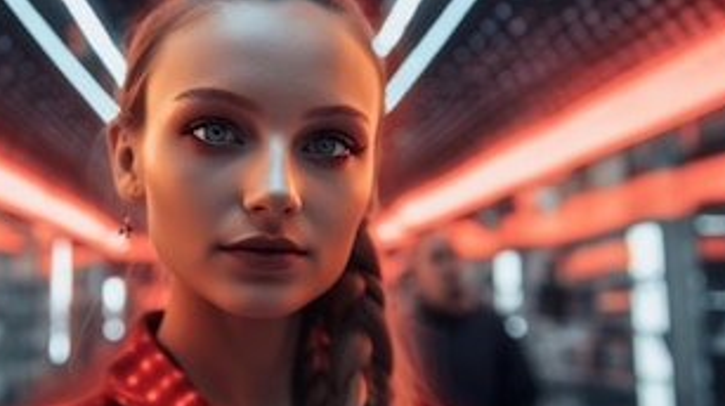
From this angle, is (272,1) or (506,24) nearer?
(272,1)

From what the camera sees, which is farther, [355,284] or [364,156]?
[355,284]

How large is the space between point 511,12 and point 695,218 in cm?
280

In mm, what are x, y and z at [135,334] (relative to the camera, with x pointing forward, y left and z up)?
(752, 263, -152)

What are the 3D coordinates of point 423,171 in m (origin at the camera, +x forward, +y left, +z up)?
(5.07, -0.41, 0.22)

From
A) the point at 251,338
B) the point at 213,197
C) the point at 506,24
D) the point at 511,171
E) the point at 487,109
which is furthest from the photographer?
the point at 511,171

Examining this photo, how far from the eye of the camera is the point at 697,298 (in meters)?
4.81

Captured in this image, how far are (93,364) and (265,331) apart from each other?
24 centimetres

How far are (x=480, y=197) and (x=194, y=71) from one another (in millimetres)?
4744

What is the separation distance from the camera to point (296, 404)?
2.74 feet

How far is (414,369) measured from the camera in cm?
105

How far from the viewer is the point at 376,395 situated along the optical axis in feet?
2.72

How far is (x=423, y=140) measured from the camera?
12.7 ft

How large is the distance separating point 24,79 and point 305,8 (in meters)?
0.89

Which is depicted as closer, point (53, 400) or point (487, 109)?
point (53, 400)

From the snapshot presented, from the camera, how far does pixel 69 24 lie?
0.82m

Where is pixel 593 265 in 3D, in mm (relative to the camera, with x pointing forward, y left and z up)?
(5905, -1833, -531)

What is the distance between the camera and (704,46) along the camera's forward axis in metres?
2.70

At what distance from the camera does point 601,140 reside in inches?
137

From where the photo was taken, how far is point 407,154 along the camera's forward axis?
13.9 ft

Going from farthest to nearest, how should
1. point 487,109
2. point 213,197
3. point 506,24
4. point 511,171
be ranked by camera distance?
point 511,171 > point 487,109 > point 506,24 > point 213,197

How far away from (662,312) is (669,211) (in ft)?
2.25

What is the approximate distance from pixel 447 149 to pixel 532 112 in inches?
34.0
